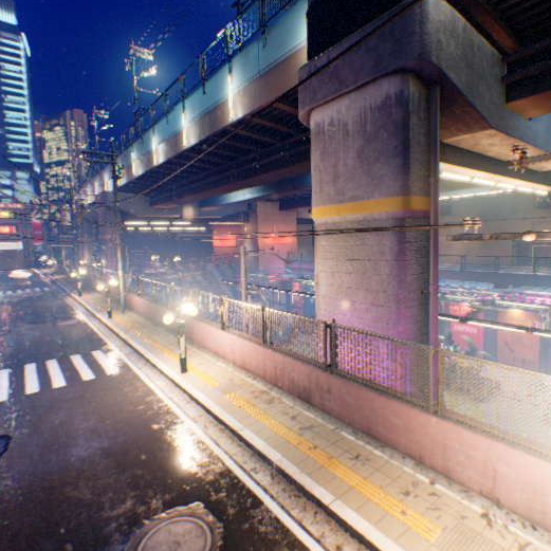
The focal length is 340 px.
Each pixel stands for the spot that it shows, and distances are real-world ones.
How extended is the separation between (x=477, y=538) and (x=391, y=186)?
657cm

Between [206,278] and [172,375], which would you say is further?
[206,278]

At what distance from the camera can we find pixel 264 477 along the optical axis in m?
6.39

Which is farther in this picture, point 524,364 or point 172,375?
point 524,364

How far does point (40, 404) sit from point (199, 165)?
16629mm

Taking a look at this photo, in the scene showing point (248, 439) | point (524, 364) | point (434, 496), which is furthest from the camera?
point (524, 364)

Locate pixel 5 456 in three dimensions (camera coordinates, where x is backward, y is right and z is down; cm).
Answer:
(-734, -571, 381)

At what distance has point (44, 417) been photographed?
893cm

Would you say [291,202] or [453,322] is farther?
[291,202]

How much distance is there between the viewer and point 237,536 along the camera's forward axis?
5182 mm

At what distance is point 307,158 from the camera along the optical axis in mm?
16003

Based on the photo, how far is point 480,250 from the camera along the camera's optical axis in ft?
148

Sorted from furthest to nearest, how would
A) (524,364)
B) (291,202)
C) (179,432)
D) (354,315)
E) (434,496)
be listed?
(291,202)
(524,364)
(354,315)
(179,432)
(434,496)

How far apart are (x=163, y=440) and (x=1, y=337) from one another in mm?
14211

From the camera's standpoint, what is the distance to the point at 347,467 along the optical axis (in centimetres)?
626

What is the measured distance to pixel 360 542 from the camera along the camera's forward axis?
16.2 feet

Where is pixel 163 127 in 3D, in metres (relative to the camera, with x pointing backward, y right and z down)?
(-20.90, -6.99, -9.29)

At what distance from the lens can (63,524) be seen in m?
5.54

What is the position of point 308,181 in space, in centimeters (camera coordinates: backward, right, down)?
(-2379, 234, -673)

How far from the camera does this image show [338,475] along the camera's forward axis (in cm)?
607

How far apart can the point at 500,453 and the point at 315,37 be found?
34.6 ft

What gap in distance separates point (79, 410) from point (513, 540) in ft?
31.4

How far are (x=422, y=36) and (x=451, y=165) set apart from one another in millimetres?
4658
